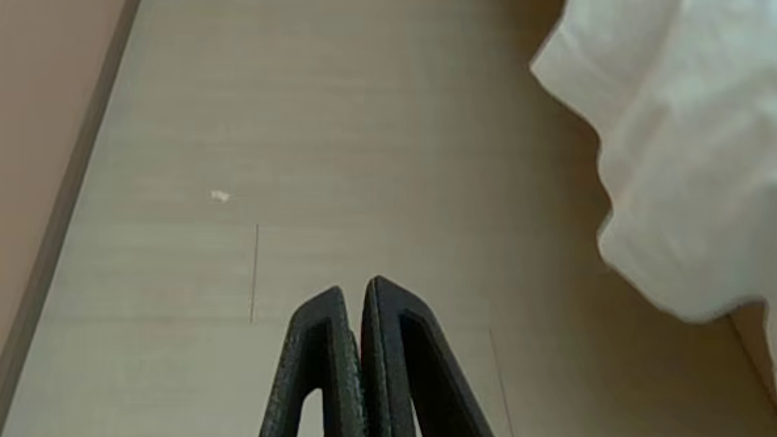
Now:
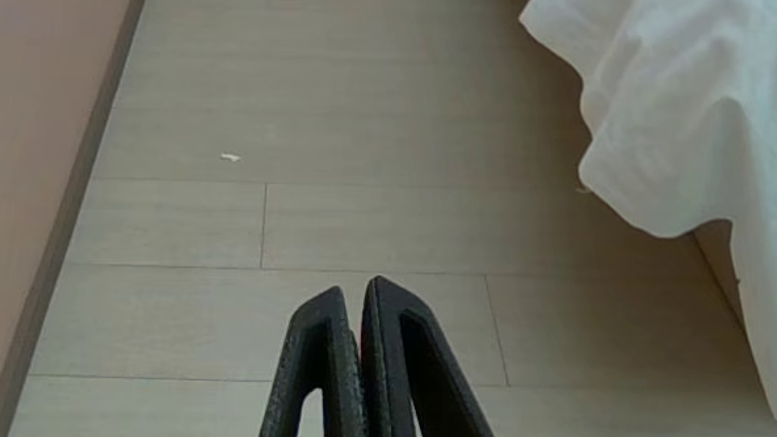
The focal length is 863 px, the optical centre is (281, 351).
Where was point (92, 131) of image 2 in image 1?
[75, 169]
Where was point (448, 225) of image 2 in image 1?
[451, 271]
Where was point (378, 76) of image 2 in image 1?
[378, 107]
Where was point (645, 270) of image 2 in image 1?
[661, 323]
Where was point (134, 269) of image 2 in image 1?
[117, 322]
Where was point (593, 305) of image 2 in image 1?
[607, 362]
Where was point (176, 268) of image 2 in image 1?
[162, 320]
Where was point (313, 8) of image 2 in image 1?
[310, 33]
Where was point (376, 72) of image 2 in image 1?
[375, 103]
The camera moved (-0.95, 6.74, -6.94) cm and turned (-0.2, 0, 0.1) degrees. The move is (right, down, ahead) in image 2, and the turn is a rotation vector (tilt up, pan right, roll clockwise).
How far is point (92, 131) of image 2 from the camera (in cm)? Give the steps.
In image 1: (75, 169)
Lens distortion: small
Without the rotation = (75, 169) rotated by (0.2, 0, -0.1) degrees = (75, 166)
Shift in y = 166 - 131 = 35 px
Pixels from centre = 166 - 351 = -185 px
Depth = (focal length · move down - pixels from centre · move ahead) / shift = (863 · 6.74 - (-185) · (-6.94)) / 35 = (5816.62 - 1283.9) / 35 = 4532.72 / 35 = 129.5 cm
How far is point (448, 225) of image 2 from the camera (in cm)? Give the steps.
In image 1: (451, 271)
Lens distortion: small
Without the rotation = (451, 271) rotated by (0.2, 0, -0.1) degrees = (451, 268)
Shift in y = 268 - 225 = 43 px
Pixels from centre = 268 - 351 = -83 px
Depth = (focal length · move down - pixels from centre · move ahead) / shift = (863 · 6.74 - (-83) · (-6.94)) / 43 = (5816.62 - 576.02) / 43 = 5240.6 / 43 = 121.9 cm
